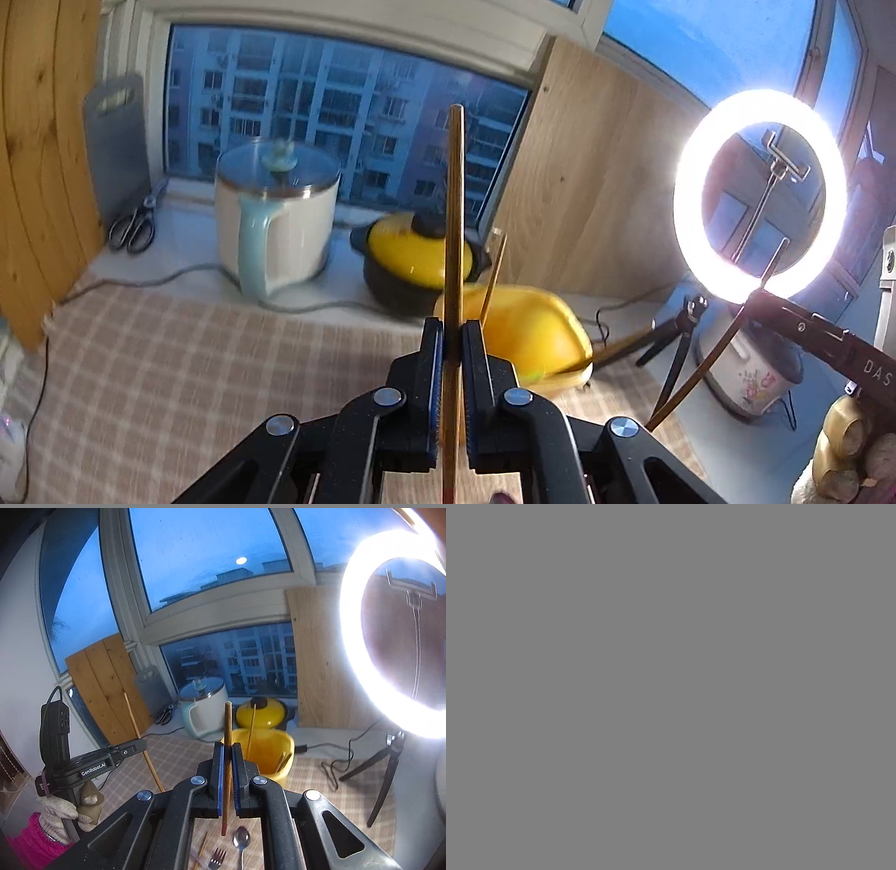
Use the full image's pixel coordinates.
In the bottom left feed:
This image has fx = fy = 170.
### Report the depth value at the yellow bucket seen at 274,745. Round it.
14 in.

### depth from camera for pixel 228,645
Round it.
24 in.

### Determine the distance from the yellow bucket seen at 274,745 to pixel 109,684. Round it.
25 in.

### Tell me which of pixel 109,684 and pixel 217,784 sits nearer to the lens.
Pixel 217,784.

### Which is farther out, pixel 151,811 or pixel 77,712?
Pixel 77,712.

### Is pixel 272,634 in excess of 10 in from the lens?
Yes.

